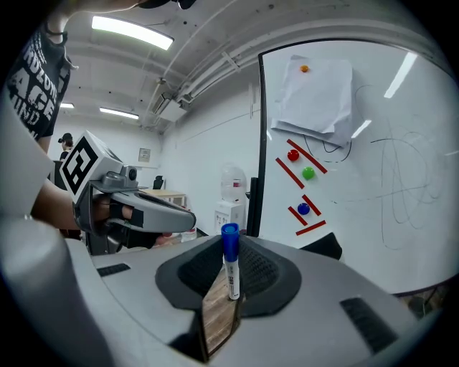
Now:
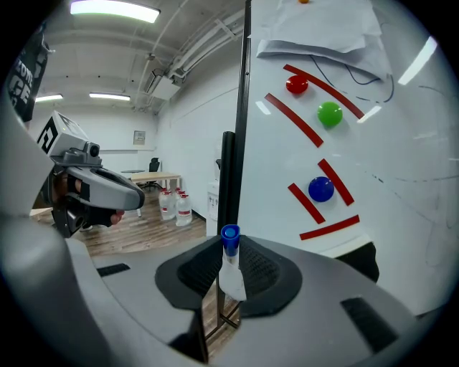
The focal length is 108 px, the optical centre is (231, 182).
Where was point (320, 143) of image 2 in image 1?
[303, 187]
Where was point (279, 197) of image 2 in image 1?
[283, 213]
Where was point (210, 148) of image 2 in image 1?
[216, 171]
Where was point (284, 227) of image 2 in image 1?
[287, 229]
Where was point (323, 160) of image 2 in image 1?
[304, 195]
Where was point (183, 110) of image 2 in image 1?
[189, 132]
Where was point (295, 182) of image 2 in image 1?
[291, 205]
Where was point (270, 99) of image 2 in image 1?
[278, 161]
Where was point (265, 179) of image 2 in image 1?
[275, 204]
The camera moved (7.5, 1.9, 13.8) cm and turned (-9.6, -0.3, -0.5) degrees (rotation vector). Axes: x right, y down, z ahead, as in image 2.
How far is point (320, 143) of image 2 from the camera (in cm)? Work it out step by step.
Same point in image 1: (303, 187)
Lens distortion: too large to triangulate
Depth by eye ≈ 10.3 cm
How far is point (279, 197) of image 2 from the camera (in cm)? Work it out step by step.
Same point in image 1: (283, 213)
Lens distortion: small
With the camera's turn undone = (283, 213) rotated by (9.6, 0.3, 0.5) degrees = (282, 195)
Shift in x = 282 - 279 = 3 px, too small to triangulate
Depth by eye ≈ 14.1 cm
